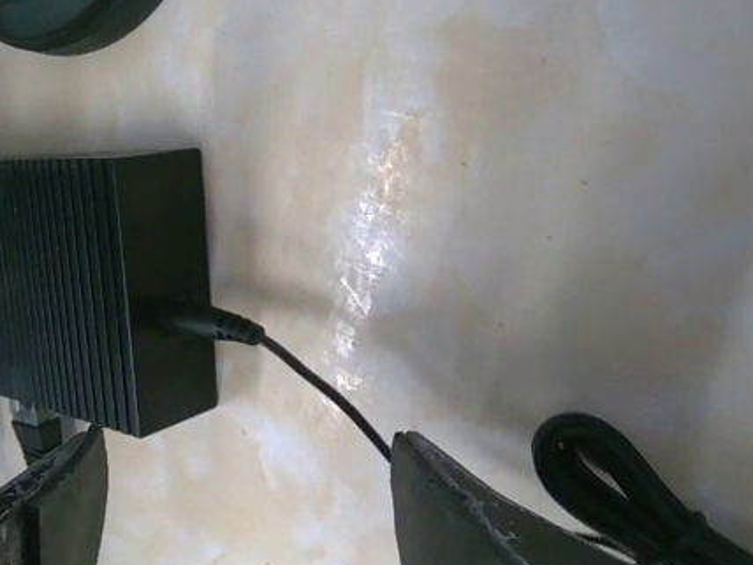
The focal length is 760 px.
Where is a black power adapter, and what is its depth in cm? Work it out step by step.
Pixel: (16, 256)
Edge pixels: (14, 159), (22, 400)
Apparent size = sqrt((22 - 14)^2 + (400 - 159)^2) = 241 px
Actual size ≈ 6.3 cm
Depth = focal length * actual size / apparent size = 760 * 6.3 / 241 = 19.9 cm
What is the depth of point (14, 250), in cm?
19.2
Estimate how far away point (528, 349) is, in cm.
14.8
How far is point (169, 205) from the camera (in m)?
0.176
